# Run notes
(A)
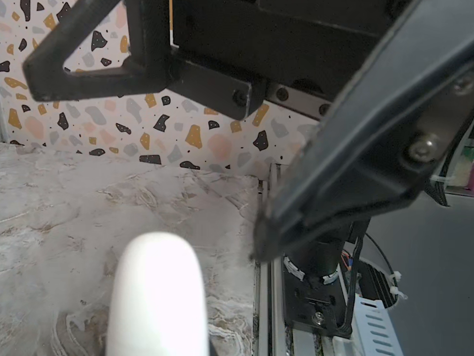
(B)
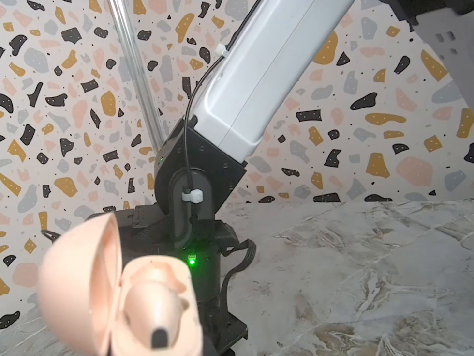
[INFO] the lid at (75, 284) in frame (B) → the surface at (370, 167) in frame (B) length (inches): 31.2
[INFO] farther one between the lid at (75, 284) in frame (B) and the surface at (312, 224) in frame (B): surface at (312, 224) in frame (B)
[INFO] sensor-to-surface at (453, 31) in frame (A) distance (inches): 3.4
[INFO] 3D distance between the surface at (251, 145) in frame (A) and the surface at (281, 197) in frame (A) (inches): 28.0
